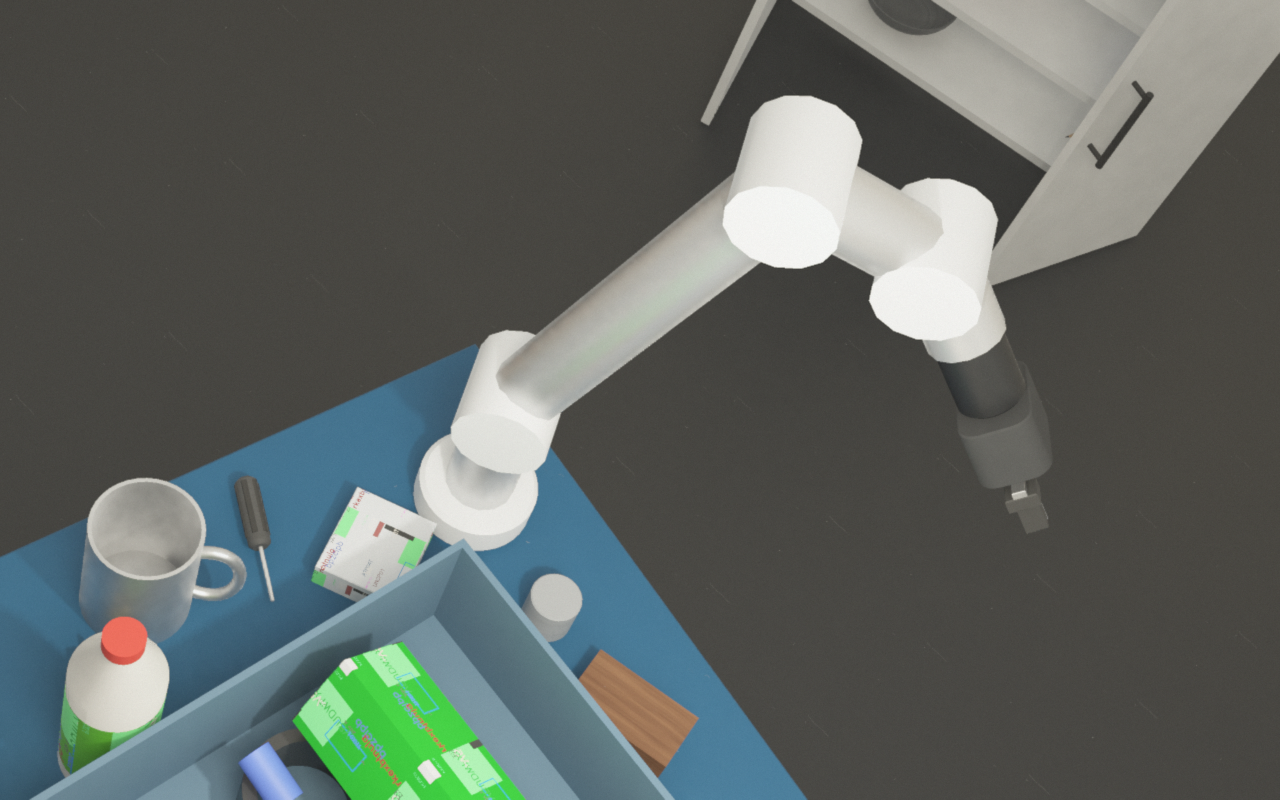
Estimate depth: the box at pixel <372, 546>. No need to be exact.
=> 1.7 metres.
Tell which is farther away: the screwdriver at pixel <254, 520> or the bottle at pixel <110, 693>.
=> The screwdriver.
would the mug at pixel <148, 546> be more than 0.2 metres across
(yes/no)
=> No.
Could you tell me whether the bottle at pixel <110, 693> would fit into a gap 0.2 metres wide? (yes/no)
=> Yes.
